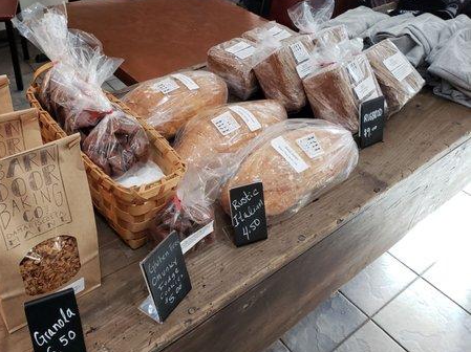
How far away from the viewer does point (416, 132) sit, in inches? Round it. Somewhere near 44 inches.
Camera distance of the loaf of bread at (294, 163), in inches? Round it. Somewhere near 36 inches.
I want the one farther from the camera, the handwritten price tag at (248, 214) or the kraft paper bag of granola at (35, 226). It would be the handwritten price tag.
